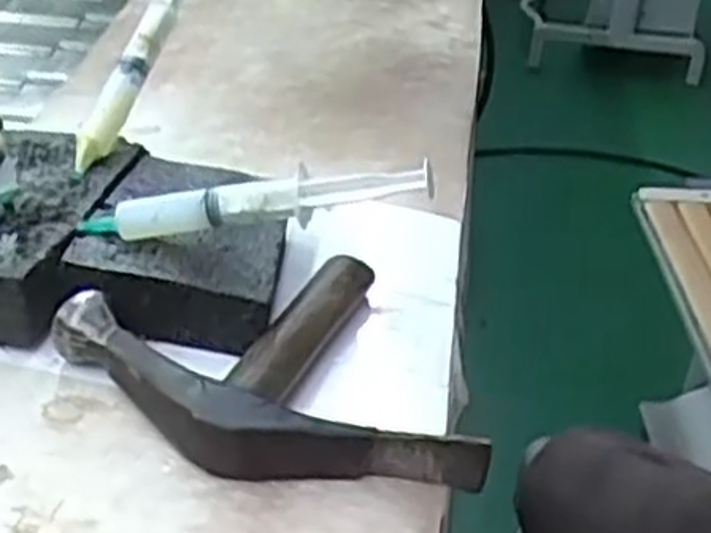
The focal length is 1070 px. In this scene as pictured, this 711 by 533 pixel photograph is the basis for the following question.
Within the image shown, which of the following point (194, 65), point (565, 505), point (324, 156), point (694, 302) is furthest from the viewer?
point (694, 302)

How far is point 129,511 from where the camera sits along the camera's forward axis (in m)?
0.36

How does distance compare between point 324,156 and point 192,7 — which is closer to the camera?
point 324,156

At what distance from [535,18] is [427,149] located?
7.317ft

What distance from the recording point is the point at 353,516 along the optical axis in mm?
371

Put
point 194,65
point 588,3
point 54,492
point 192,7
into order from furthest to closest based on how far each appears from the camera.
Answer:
point 588,3
point 192,7
point 194,65
point 54,492

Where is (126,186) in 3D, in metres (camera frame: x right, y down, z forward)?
(-0.104, -0.036, 0.478)

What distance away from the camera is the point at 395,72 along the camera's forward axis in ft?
2.18

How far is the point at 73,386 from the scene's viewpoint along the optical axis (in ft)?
1.36

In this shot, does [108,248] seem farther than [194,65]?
No

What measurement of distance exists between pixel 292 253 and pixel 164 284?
9.0cm

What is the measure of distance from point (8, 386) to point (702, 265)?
0.74 meters

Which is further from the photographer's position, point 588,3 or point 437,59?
point 588,3

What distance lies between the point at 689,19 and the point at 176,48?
2312 mm

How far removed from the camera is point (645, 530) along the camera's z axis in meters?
0.38

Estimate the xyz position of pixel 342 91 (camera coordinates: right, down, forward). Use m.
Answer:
(-0.008, -0.105, 0.643)

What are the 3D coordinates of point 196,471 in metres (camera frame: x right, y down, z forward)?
(-0.057, 0.073, 0.379)

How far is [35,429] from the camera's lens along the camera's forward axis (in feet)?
1.29

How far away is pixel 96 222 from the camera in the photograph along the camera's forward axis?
45.1 cm

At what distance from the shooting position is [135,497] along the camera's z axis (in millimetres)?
369

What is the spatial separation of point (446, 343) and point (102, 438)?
15.1 centimetres

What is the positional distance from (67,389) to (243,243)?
9.5cm

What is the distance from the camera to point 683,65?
270.5 centimetres
